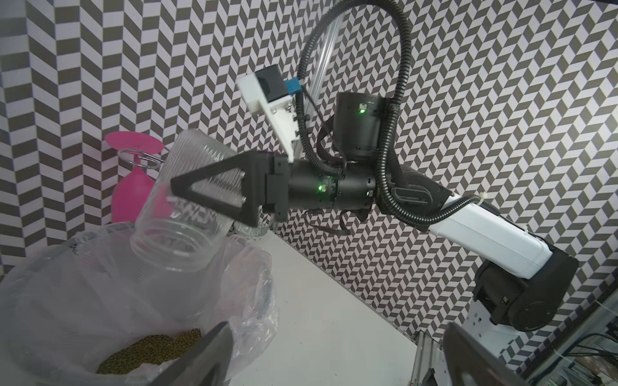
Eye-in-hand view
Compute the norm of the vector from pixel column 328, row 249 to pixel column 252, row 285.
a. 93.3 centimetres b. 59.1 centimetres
b. 59.1 centimetres
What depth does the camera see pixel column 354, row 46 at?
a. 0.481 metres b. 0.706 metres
b. 0.706 metres
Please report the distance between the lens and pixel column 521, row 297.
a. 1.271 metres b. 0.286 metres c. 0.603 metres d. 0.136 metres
b. 0.286 metres
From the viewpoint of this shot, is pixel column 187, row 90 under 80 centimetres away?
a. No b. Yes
b. Yes
